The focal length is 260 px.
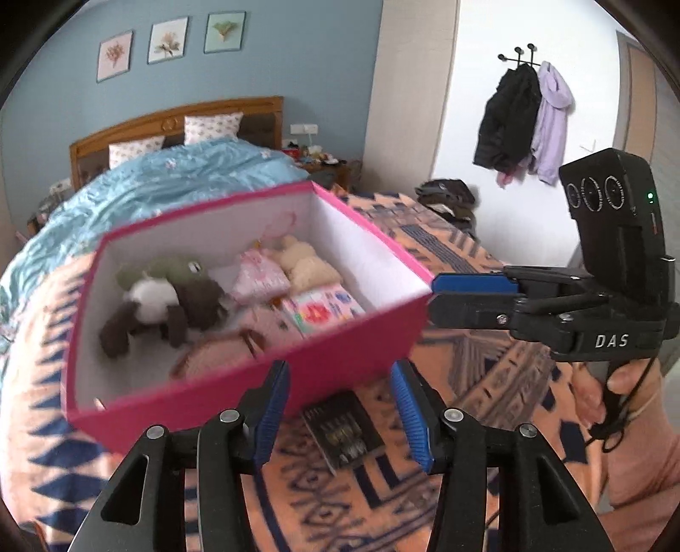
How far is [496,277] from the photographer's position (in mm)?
146

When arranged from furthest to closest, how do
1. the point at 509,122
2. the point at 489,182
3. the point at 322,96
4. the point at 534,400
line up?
the point at 322,96 → the point at 489,182 → the point at 509,122 → the point at 534,400

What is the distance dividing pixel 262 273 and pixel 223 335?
110 millimetres

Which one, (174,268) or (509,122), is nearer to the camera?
(174,268)

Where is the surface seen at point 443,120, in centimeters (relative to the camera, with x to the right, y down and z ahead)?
(69.2, -121.6, 137.4)

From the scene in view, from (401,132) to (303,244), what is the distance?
6.404 ft

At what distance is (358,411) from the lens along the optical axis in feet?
0.658

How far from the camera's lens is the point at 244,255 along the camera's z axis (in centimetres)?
32.3

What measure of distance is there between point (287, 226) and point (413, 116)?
1.862 m

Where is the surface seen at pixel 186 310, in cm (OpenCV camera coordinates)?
(-14.4, 1.0, 21.2)

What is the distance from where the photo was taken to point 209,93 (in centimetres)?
126.5

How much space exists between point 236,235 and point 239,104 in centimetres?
181.7

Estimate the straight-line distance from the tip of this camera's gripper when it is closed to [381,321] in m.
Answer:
0.055

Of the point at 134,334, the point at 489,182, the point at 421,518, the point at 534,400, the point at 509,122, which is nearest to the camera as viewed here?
the point at 421,518

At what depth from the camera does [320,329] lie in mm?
248

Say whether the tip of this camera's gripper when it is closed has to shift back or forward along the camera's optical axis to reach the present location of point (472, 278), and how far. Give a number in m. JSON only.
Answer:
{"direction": "forward", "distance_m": 0.020}

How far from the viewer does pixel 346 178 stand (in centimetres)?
194.7

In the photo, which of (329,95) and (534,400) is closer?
(534,400)

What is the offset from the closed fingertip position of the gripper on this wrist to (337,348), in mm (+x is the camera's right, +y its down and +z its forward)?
(-3, -4, 35)

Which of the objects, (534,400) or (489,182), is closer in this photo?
(534,400)

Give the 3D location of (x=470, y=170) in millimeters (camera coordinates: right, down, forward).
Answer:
(815, -818, 1376)

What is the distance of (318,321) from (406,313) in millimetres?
97

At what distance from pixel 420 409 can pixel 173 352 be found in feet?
0.764

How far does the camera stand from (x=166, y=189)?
739 millimetres

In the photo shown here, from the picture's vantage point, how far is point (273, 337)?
0.661 ft

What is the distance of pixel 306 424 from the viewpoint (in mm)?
196

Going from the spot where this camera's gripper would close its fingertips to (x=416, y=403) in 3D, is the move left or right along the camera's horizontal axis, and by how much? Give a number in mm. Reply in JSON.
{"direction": "right", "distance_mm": 26}
